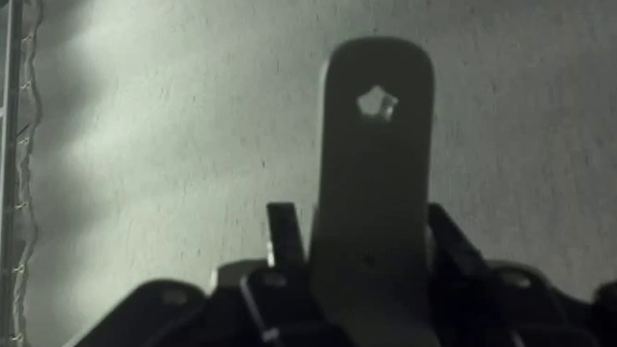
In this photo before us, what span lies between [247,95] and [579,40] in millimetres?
601

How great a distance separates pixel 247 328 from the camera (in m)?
0.119

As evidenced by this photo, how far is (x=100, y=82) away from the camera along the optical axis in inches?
64.77

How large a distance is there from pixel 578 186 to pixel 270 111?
0.561 m

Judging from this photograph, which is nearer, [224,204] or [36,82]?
[224,204]

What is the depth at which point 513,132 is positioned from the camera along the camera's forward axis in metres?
1.111

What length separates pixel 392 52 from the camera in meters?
0.167

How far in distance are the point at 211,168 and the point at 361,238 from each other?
1.253 metres

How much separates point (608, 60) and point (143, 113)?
939 mm

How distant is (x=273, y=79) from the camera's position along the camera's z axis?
135.1 centimetres

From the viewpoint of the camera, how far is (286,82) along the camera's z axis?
4.383 feet

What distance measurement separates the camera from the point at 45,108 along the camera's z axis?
5.709ft

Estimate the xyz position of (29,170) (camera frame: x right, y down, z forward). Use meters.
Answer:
(-0.731, -0.007, 1.727)

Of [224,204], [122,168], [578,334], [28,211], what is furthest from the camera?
[28,211]

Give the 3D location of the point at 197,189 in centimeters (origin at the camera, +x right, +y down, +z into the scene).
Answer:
(-23.2, 3.3, 140.2)

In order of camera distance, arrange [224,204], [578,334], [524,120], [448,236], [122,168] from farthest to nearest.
[122,168] → [224,204] → [524,120] → [448,236] → [578,334]

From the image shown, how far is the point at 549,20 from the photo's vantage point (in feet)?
3.660

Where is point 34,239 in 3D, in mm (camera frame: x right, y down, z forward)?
(-691, 168, 1664)

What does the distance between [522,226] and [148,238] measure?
0.768 metres

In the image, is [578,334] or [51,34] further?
[51,34]

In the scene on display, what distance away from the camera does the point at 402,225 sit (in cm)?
15.6

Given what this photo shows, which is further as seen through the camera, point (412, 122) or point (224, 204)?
point (224, 204)

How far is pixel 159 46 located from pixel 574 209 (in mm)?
942
